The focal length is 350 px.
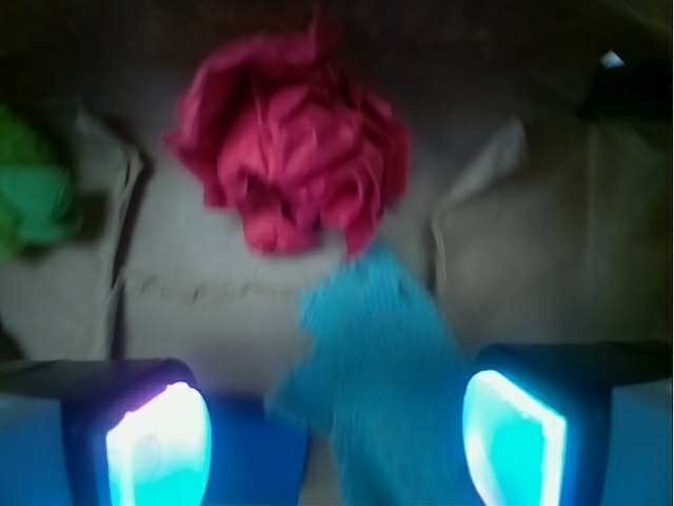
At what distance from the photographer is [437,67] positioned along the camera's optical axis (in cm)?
10.7

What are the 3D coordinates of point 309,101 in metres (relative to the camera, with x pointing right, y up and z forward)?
(-0.002, 0.033, 0.072)

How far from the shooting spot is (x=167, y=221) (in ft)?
0.386

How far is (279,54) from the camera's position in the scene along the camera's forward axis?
0.064 m

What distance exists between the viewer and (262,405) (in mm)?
115

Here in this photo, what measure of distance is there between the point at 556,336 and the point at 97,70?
0.178 m

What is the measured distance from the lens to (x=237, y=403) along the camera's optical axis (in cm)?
11.7

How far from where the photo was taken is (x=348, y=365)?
0.113 meters

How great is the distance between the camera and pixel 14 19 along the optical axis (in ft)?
0.302

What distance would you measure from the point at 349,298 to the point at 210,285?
0.047 meters

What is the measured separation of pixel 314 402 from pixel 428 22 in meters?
0.121

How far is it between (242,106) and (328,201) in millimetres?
27

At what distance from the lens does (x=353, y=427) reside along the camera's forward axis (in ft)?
0.361

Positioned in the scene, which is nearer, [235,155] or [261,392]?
[235,155]

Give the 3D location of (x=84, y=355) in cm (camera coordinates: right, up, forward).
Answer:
(-8.2, -3.4, 11.6)

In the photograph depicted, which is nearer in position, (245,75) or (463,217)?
(245,75)

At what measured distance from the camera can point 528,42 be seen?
0.312ft

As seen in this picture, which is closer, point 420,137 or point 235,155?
point 235,155

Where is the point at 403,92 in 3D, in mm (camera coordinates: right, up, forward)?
(27, 53, 110)

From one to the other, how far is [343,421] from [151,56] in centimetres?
13.4

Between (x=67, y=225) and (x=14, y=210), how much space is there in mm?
14
